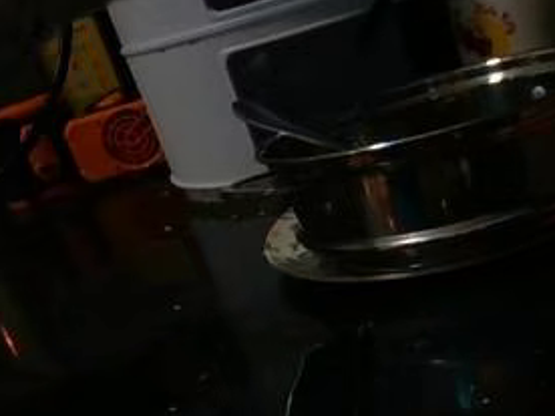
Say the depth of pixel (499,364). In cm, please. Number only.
25.0
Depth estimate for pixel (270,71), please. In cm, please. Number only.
51.4
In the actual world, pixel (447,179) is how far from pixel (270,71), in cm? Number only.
23.3
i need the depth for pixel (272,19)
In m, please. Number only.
0.503
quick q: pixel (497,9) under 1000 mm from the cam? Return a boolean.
True
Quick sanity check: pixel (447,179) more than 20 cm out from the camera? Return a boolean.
True
